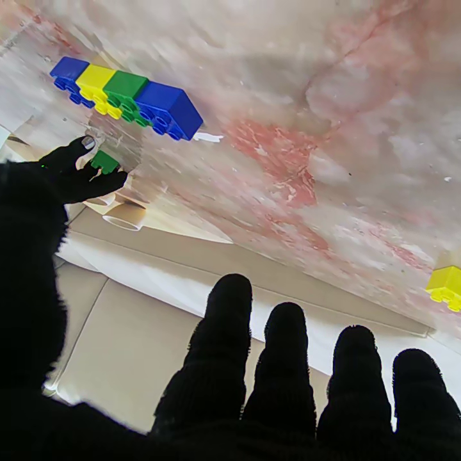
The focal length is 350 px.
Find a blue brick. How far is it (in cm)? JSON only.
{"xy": [167, 107], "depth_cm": 22.2}
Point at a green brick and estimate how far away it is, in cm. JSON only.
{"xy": [124, 85], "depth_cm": 23.7}
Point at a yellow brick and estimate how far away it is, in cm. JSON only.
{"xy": [454, 289], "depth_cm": 26.1}
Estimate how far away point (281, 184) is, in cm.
28.3
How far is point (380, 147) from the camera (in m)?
0.181
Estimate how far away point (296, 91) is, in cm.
17.3
